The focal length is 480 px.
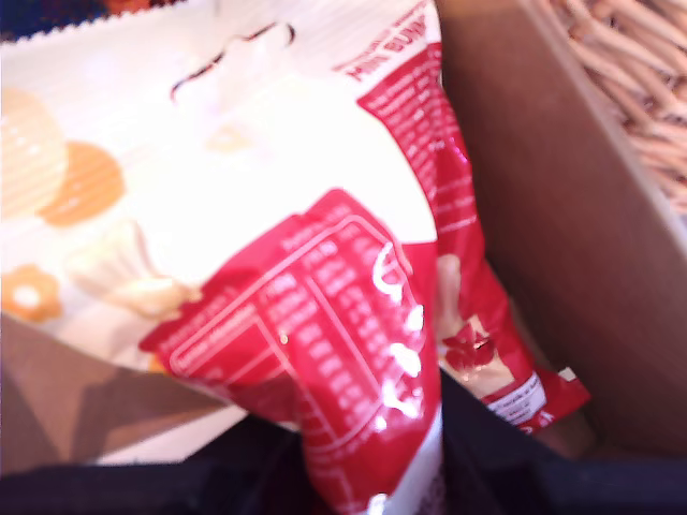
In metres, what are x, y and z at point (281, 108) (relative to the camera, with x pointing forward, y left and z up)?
(0.079, 0.011, 0.025)

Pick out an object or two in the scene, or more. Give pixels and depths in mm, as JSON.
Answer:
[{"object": "cream-and-red bag", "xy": [354, 322], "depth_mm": 72}]

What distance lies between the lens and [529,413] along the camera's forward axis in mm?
138

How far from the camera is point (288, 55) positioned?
3.32 inches

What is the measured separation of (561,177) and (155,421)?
0.393 ft

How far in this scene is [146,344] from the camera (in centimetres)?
6.9

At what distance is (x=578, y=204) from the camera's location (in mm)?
125

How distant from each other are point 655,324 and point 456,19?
0.09 m

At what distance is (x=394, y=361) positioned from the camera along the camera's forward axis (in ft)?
0.24

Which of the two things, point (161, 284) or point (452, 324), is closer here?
point (161, 284)

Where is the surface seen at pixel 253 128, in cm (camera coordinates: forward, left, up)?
(7.6, 1.5, 2.1)

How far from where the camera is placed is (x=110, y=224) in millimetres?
66

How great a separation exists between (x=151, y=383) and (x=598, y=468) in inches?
4.06

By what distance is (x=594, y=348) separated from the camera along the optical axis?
15.1 cm

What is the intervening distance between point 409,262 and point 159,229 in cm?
3.8

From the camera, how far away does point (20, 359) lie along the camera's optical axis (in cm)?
11.6

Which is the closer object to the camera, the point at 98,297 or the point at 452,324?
the point at 98,297
